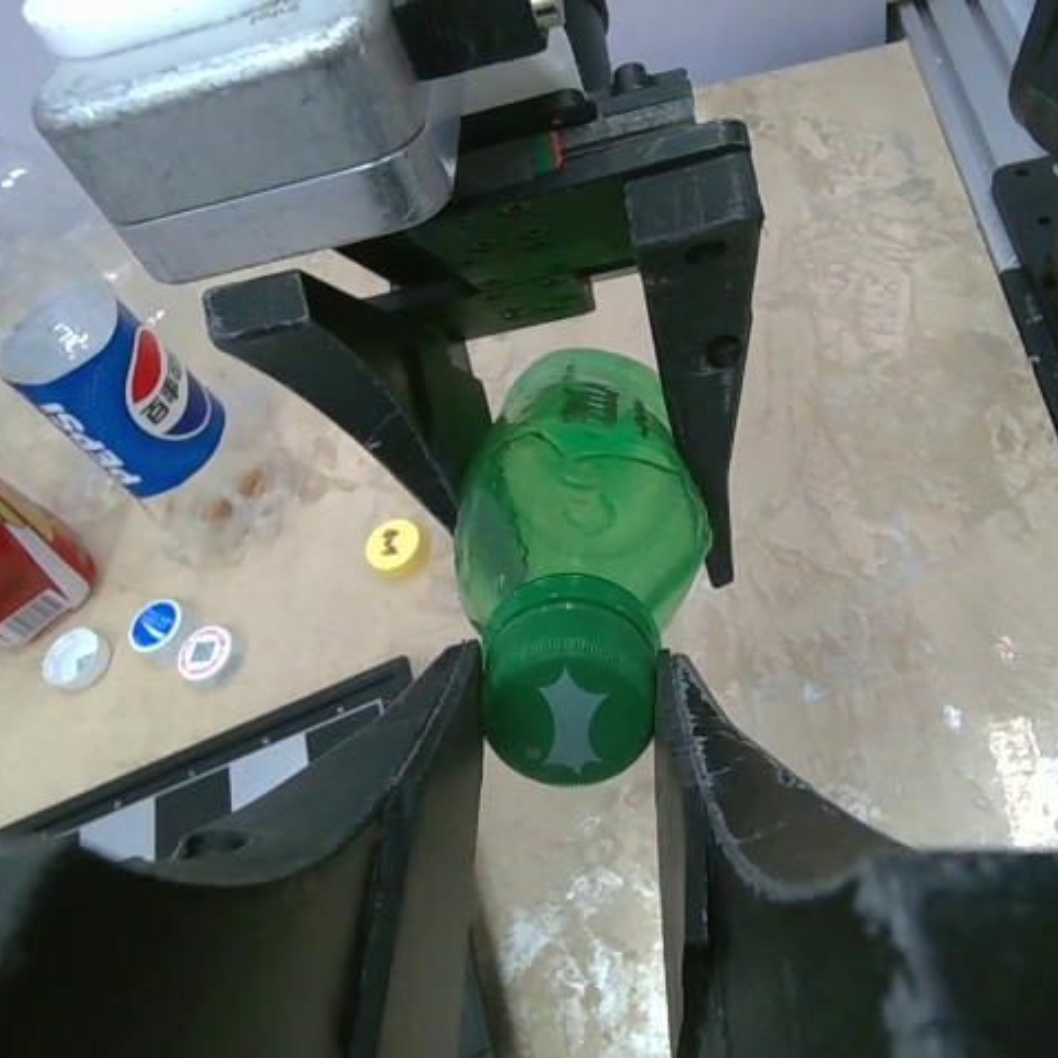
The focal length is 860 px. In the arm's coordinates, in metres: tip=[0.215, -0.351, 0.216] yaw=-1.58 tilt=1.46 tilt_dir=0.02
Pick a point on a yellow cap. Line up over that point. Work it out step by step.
Yellow cap: pixel (397, 549)
Going straight down, the gripper lands at: (568, 677)
Gap right in the image ≈ -0.149 m
Gap up in the image ≈ 0.171 m
Image right, in the arm's axes = (cos(yaw), sin(yaw)) = (cos(-1.58), sin(-1.58)) = (-0.009, -1.000)
Image up, in the arm's axes = (-sin(yaw), cos(yaw)) = (1.000, -0.009)
Move = gap right × image right + gap up × image up = -0.149 × (-0.009, -1.000) + 0.171 × (1.000, -0.009) = (0.172, 0.147) m
Goal = tip + move = (0.215, -0.351) + (0.172, 0.147) = (0.387, -0.204) m
Distance to move = √(0.172² + 0.147²) = 0.226 m
Lined up before moving (within 0.02 m)? 0.226 ≥ 0.02, so no
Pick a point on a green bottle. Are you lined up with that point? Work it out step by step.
Green bottle: pixel (585, 527)
Going straight down, the gripper lands at: (568, 677)
Gap right in the image ≈ 0.002 m
Gap up in the image ≈ 0.033 m
Image right, in the arm's axes = (cos(yaw), sin(yaw)) = (cos(-1.58), sin(-1.58)) = (-0.009, -1.000)
Image up, in the arm's axes = (-sin(yaw), cos(yaw)) = (1.000, -0.009)
Move = gap right × image right + gap up × image up = 0.002 × (-0.009, -1.000) + 0.033 × (1.000, -0.009) = (0.033, -0.002) m
Goal = tip + move = (0.215, -0.351) + (0.033, -0.002) = (0.248, -0.353) m
Distance to move = √(0.033² + (-0.002)²) = 0.033 m
Lined up (within 0.02 m)? 0.033 ≥ 0.02, so no
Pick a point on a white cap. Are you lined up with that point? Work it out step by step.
White cap: pixel (80, 655)
Going straight down, the gripper lands at: (568, 677)
Gap right in the image ≈ -0.320 m
Gap up in the image ≈ 0.135 m
Image right, in the arm's axes = (cos(yaw), sin(yaw)) = (cos(-1.58), sin(-1.58)) = (-0.009, -1.000)
Image up, in the arm's axes = (-sin(yaw), cos(yaw)) = (1.000, -0.009)
Move = gap right × image right + gap up × image up = -0.320 × (-0.009, -1.000) + 0.135 × (1.000, -0.009) = (0.138, 0.319) m
Goal = tip + move = (0.215, -0.351) + (0.138, 0.319) = (0.353, -0.032) m
Distance to move = √(0.138² + 0.319²) = 0.348 m
Lined up (within 0.02 m)? 0.348 ≥ 0.02, so no
